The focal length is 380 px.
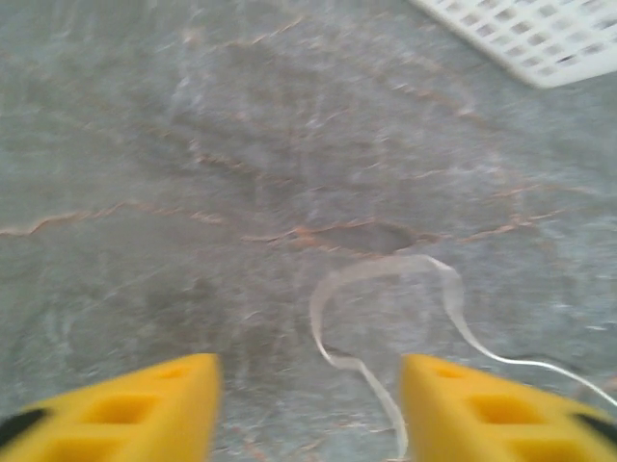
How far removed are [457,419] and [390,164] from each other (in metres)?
0.147

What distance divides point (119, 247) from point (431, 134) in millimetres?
162

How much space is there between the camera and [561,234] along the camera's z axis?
0.709 feet

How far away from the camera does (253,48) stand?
0.597 ft

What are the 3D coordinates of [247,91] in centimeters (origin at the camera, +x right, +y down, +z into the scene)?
(-2.6, -6.6, 17.7)

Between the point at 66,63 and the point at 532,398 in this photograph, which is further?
the point at 66,63

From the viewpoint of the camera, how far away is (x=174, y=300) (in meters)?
0.151

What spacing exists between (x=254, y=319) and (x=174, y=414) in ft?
0.300

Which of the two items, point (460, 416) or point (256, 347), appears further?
point (256, 347)

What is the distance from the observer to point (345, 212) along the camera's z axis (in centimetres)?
18.0

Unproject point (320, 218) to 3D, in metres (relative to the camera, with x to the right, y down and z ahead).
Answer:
(0.008, -0.006, 0.175)

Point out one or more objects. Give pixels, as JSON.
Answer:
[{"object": "white cable", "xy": [384, 267]}]

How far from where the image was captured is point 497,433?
2.31 inches

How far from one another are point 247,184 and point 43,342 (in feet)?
0.321

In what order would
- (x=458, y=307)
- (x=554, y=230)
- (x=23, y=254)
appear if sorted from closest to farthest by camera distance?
1. (x=23, y=254)
2. (x=458, y=307)
3. (x=554, y=230)

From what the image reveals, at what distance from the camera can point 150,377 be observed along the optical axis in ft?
0.253

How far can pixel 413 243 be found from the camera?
187 millimetres

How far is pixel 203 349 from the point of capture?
150 millimetres
